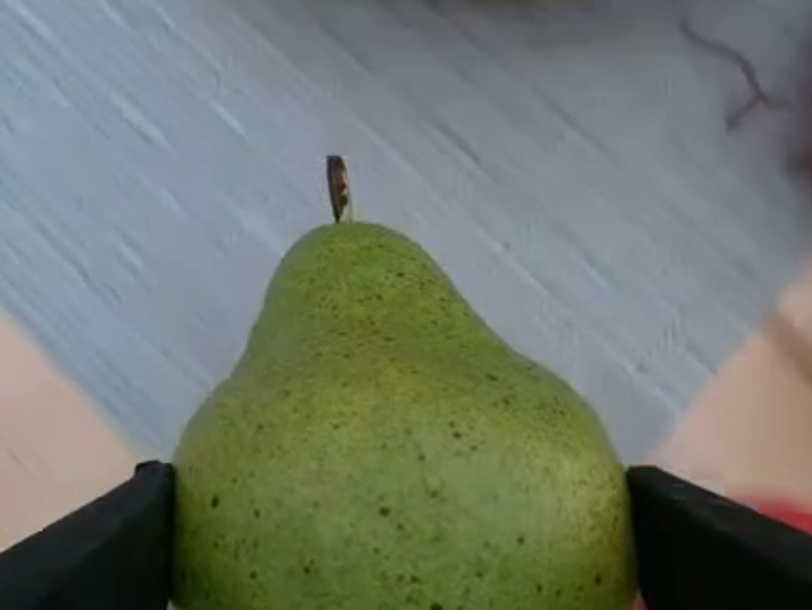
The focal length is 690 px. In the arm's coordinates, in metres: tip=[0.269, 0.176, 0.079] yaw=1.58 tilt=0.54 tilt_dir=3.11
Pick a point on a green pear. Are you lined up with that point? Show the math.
Green pear: pixel (403, 530)
Going straight down, the gripper lands at: (411, 492)
Offset right in the image ≈ -0.003 m
Offset up in the image ≈ -0.004 m
Image right, in the arm's axes = (cos(yaw), sin(yaw)) = (cos(1.58), sin(1.58)) = (-0.009, 1.000)
Image up, in the arm's axes = (-sin(yaw), cos(yaw)) = (-1.000, -0.009)
Move = offset right × image right + offset up × image up = -0.003 × (-0.009, 1.000) + (-0.004) × (-1.000, -0.009) = (0.004, -0.003) m
Goal = tip + move = (0.269, 0.176) + (0.004, -0.003) = (0.273, 0.173) m
Distance to move = √(0.004² + (-0.003)²) = 0.005 m
Lined up (within 0.02 m)? 0.005 < 0.02, so yes
